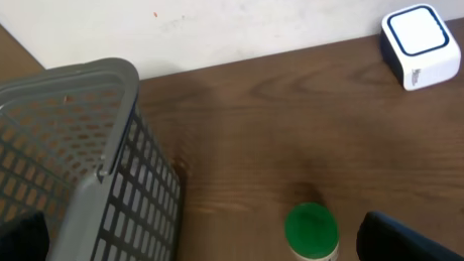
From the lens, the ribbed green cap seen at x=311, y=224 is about 41.5 cm away.
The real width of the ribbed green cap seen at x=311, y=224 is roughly 6.2 cm.
